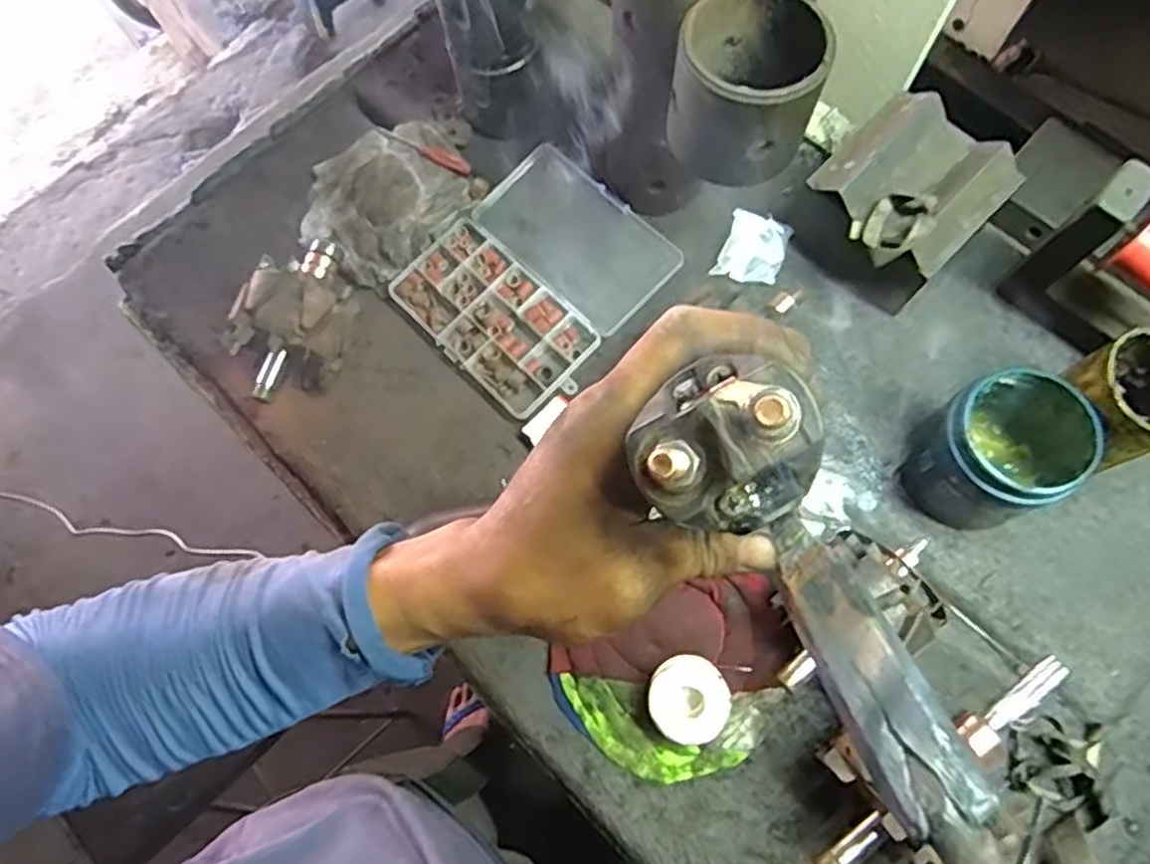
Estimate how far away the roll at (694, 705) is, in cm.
50.0
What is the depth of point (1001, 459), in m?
0.473
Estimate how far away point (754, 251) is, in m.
0.614
